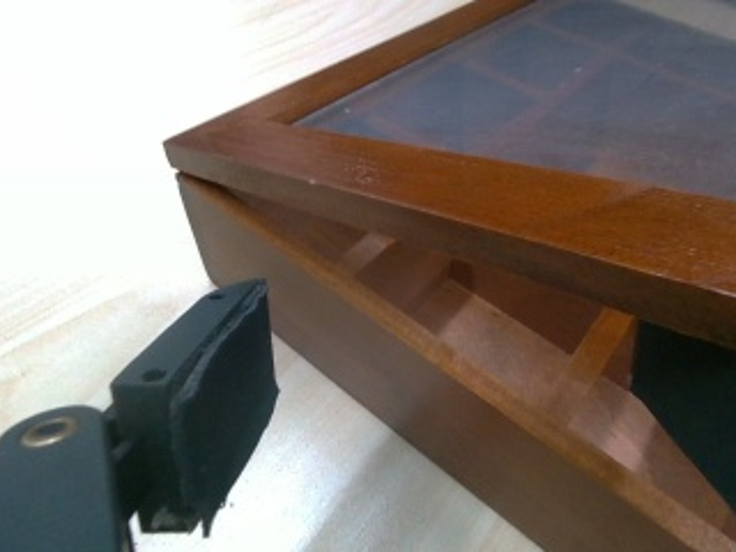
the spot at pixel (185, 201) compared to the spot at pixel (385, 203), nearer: the spot at pixel (385, 203)
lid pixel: (560, 217)
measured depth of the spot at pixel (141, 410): 6.7 cm
